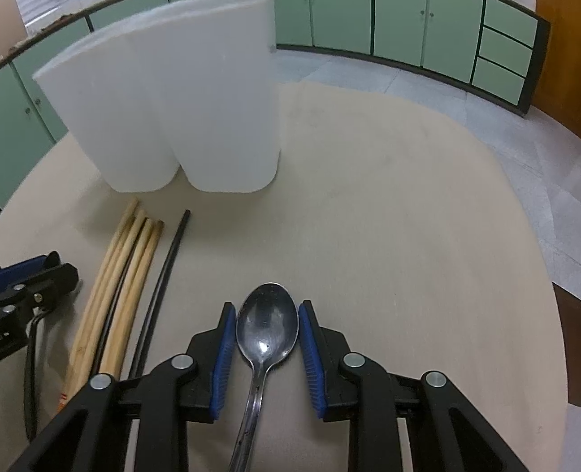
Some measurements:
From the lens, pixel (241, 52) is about 9.6 centimeters away.
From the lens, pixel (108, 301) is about 13.4 centimeters away.
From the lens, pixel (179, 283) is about 14.4 centimeters away.
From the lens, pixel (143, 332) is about 12.4 centimeters away.
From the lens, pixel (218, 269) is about 14.9 centimeters away.
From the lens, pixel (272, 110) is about 14.0 centimeters away.
